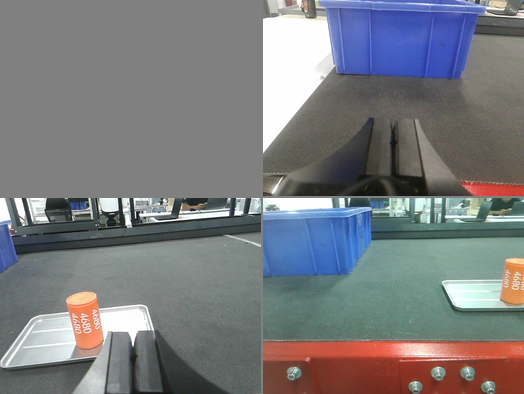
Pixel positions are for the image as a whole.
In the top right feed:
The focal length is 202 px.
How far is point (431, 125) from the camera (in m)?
0.33
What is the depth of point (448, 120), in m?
0.35
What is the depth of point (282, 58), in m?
0.66
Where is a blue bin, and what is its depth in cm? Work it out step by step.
Pixel: (399, 39)
Edge pixels: (330, 39), (471, 39)
Apparent size = 471 - 330 = 141 px
Physical size ~ 31.8 cm
Distance from the camera = focal length * physical size / apparent size = 202 * 31.8 / 141 = 45.6 cm
